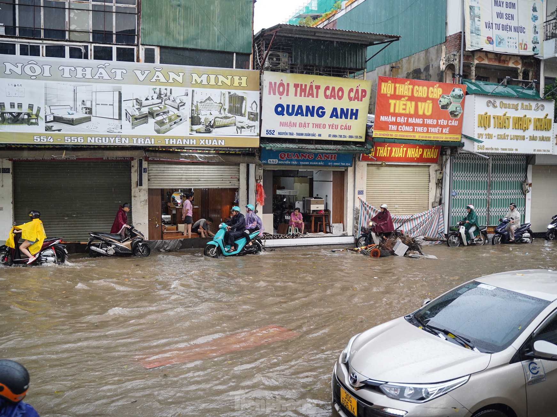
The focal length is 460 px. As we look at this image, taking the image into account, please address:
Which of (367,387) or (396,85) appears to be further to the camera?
(396,85)

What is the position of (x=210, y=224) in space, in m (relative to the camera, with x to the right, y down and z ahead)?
(-2.36, 0.55, 16.13)

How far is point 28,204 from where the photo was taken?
44.6 ft

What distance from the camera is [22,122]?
1234 centimetres

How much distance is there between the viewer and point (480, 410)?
11.6 feet

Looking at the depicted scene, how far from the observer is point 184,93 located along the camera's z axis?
44.8 ft

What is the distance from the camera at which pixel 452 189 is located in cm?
1802

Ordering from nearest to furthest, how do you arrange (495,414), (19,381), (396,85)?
(19,381) < (495,414) < (396,85)

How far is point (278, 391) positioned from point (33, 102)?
433 inches

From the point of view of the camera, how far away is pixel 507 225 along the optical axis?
57.8 feet

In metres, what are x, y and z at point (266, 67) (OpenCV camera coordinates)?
(-0.43, -4.93, 16.14)

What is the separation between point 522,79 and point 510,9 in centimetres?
284

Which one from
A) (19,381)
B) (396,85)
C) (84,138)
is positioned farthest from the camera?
(396,85)

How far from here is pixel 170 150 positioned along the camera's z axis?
45.8ft

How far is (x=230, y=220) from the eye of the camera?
13820mm

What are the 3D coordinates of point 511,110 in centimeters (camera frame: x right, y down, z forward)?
(864, -364, 1732)

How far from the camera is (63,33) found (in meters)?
13.5

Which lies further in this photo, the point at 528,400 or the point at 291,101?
the point at 291,101

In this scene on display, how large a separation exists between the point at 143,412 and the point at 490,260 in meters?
12.0

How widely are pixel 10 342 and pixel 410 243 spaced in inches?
429

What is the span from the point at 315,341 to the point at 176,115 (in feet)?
30.2

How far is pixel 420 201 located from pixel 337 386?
1480 centimetres
